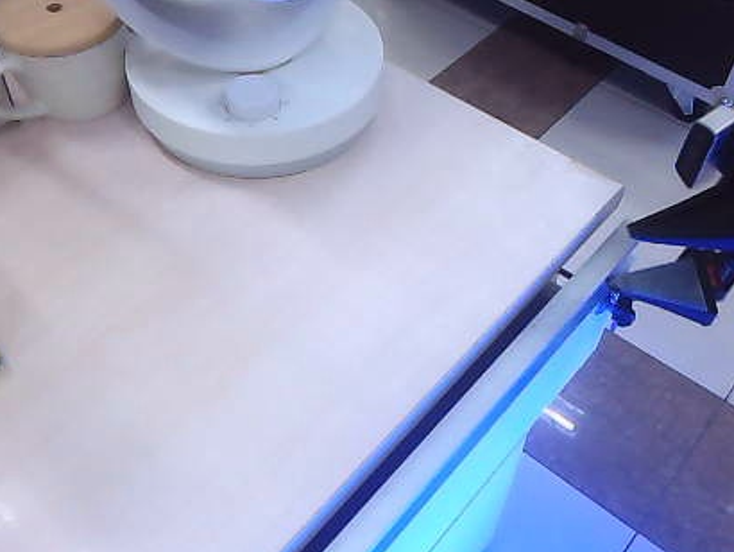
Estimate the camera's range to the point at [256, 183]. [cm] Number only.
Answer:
62.9
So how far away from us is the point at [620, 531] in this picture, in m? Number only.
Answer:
1.263
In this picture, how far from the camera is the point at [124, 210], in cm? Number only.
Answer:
60.8
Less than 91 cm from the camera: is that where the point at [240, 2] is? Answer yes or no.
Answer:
Yes.
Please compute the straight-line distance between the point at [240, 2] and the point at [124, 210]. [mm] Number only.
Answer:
178
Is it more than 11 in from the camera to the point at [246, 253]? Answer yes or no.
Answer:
Yes.
